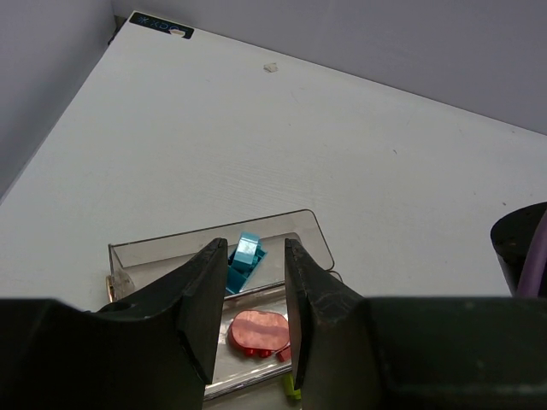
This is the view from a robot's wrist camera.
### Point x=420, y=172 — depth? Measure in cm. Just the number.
55.7

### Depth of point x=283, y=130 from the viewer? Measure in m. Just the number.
0.539

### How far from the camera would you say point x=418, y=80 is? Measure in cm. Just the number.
63.6

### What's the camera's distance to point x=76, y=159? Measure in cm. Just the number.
43.6

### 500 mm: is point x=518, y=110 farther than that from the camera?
Yes

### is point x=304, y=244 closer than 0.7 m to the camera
Yes

